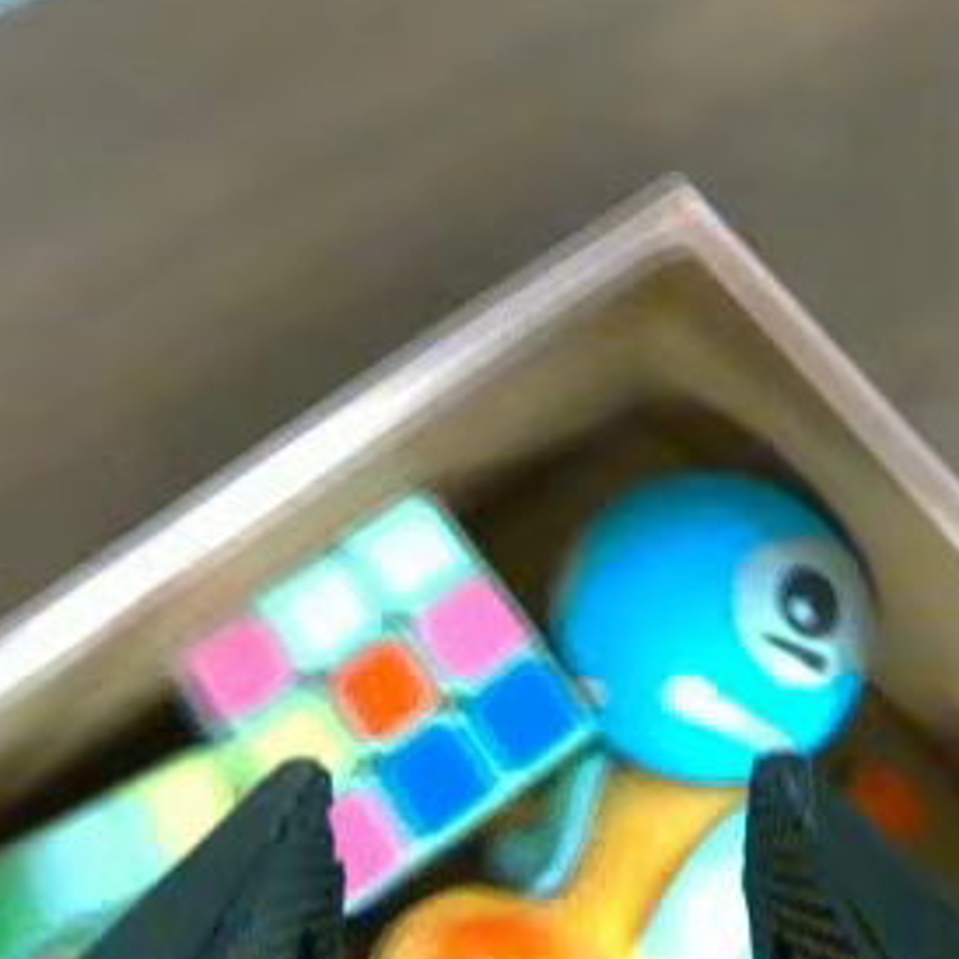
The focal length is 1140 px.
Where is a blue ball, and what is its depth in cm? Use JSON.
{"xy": [715, 607], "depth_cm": 19.6}
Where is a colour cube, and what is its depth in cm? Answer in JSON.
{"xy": [383, 673], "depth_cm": 20.8}
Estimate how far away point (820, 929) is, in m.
0.072
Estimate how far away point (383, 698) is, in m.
0.206
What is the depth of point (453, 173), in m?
0.314
